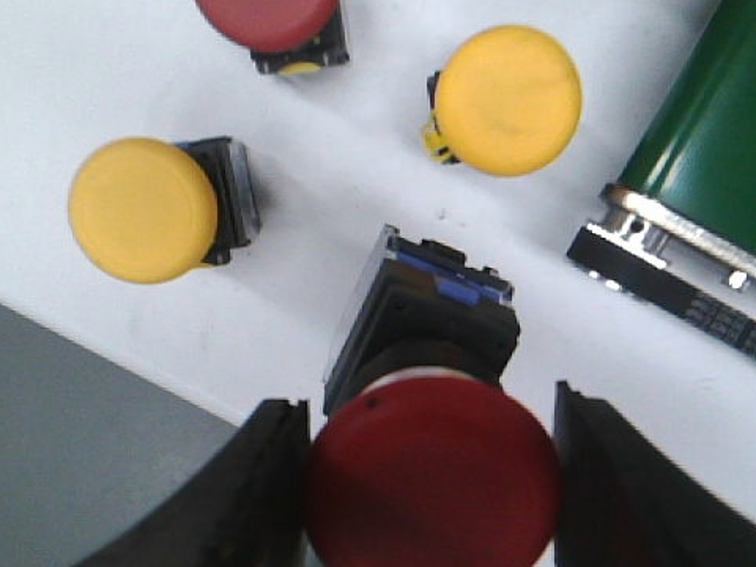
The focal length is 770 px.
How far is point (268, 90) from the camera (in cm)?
27.3
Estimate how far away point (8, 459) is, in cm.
110.9
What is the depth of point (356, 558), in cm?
11.4
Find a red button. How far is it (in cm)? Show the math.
Pixel: (432, 501)
Endpoints: (306, 494), (558, 494)
Apparent span = 558 - 306 = 252 px
True span ≈ 3.7 cm
Depth = focal length · true span / apparent span = 770 · 3.7 / 252 = 11.3 cm
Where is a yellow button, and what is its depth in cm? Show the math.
Pixel: (140, 194)
Endpoints: (70, 210), (216, 210)
Apparent span = 216 - 70 = 146 px
True span ≈ 3.7 cm
Depth = focal length · true span / apparent span = 770 · 3.7 / 146 = 19.5 cm
